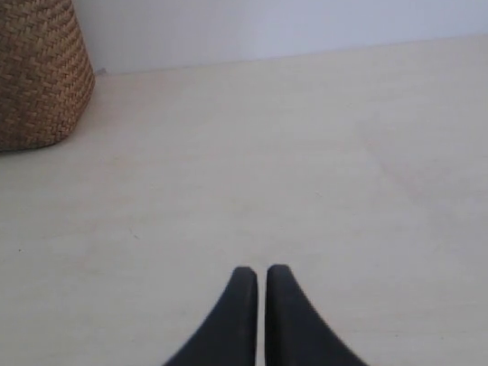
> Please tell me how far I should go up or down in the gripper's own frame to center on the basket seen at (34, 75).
Up 0.9 cm
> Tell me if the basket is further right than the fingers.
Nope
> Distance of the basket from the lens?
46.7 cm
